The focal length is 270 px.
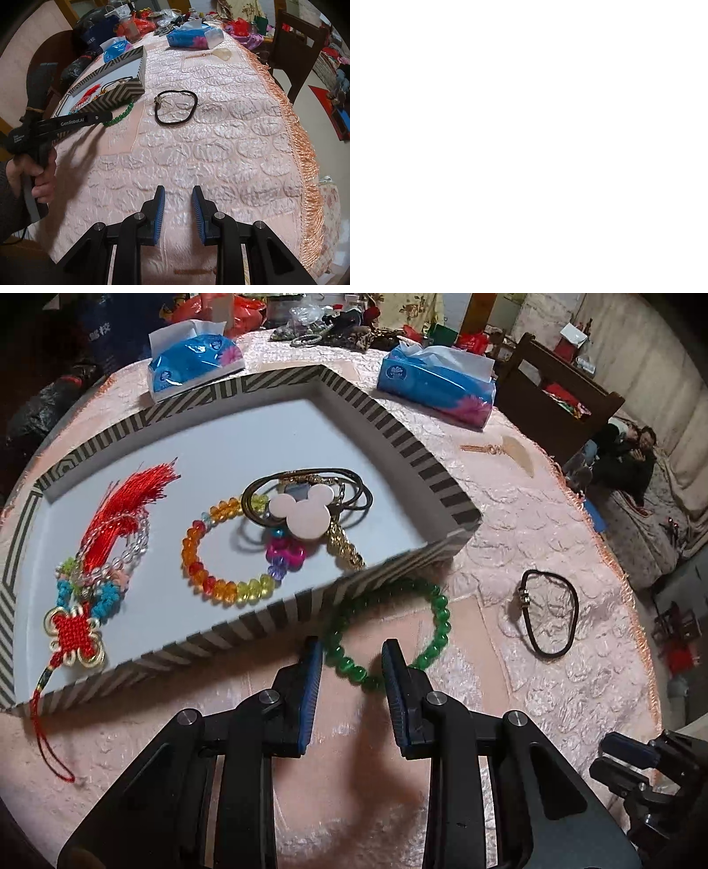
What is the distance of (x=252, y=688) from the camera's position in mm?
114

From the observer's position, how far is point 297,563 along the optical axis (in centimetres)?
14.2

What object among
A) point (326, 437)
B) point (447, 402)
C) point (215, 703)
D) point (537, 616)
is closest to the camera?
point (215, 703)

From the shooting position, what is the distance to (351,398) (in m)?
0.19

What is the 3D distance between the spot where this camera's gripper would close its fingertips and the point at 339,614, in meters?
0.02

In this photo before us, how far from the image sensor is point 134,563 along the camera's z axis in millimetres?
131

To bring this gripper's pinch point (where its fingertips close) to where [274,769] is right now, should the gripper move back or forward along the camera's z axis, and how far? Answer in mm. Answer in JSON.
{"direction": "back", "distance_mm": 32}

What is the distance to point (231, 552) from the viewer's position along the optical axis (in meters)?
0.14

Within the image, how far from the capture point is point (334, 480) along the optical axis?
17.1cm

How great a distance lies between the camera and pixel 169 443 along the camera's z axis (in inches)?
7.15

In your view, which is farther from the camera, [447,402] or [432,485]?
[447,402]

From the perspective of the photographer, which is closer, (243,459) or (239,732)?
(239,732)

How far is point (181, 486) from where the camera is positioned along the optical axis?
0.16 metres

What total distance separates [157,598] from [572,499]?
393 millimetres

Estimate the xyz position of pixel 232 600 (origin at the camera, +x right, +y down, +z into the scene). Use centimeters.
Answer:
(-5.9, 0.9, 12.8)

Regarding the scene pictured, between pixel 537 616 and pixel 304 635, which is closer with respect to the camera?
pixel 304 635

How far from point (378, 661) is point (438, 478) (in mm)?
108

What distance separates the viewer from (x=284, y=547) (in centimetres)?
14.4

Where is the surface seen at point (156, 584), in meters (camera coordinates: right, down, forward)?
(-0.110, 0.001, 0.127)

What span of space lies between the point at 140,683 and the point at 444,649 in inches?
6.37

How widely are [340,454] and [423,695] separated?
175mm

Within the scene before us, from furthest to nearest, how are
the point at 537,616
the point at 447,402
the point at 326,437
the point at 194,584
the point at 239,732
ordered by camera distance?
1. the point at 447,402
2. the point at 326,437
3. the point at 537,616
4. the point at 194,584
5. the point at 239,732

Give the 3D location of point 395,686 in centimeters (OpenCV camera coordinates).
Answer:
(1.5, 3.5, 8.7)

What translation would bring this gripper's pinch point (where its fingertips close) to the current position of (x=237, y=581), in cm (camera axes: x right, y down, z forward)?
(-5.9, -3.6, 0.5)

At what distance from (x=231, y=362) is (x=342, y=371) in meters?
0.15

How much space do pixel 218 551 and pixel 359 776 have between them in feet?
0.45

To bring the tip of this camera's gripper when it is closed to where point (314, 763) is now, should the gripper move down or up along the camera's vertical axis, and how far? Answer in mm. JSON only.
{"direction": "down", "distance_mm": 45}
